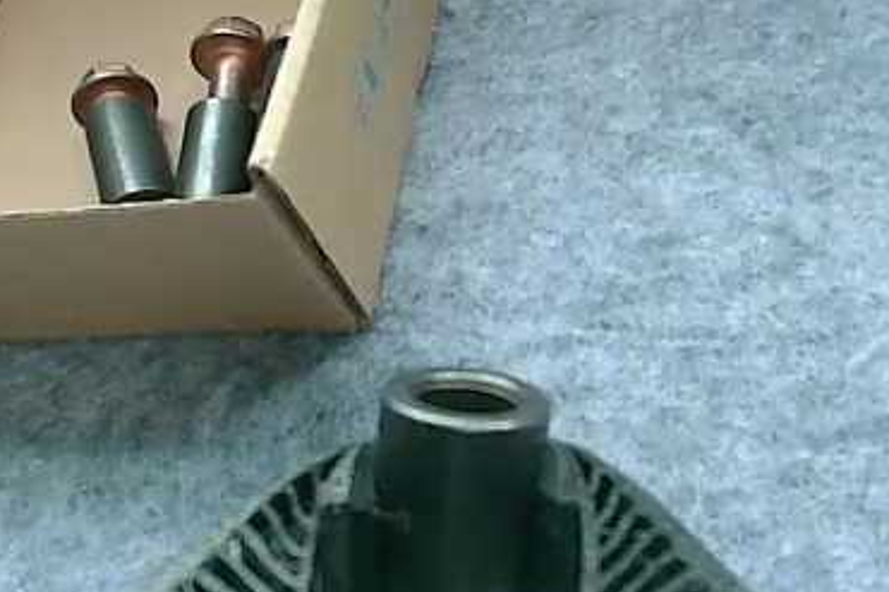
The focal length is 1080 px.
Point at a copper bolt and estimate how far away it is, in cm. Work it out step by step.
Pixel: (231, 44)
Edges: (226, 17), (226, 97)
Size in pixels = 97 − 17 = 80 px
Real size ≈ 2.0 cm
Depth = focal length × real size ÷ size in pixels = 1080 × 2.0 ÷ 80 = 27.0 cm
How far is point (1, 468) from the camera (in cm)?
23.5
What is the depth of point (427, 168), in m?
0.251
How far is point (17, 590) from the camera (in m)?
0.217
